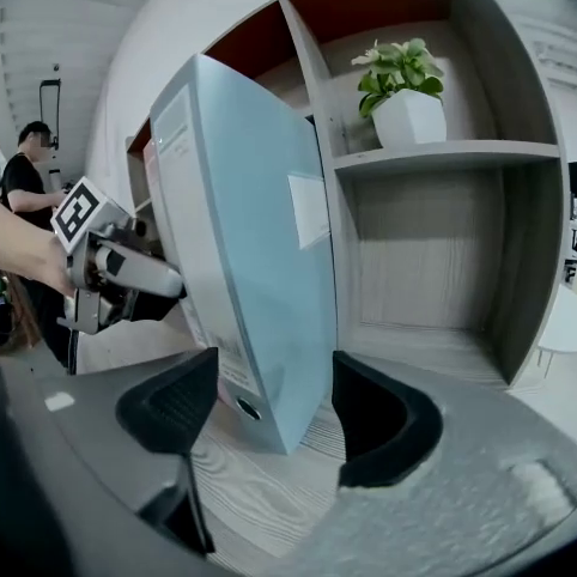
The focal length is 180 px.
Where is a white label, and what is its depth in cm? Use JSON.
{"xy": [307, 190], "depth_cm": 14.8}
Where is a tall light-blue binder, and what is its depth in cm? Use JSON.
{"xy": [238, 156], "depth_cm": 8.8}
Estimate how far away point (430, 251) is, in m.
0.240
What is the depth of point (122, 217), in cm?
17.2
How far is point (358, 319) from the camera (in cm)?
32.2
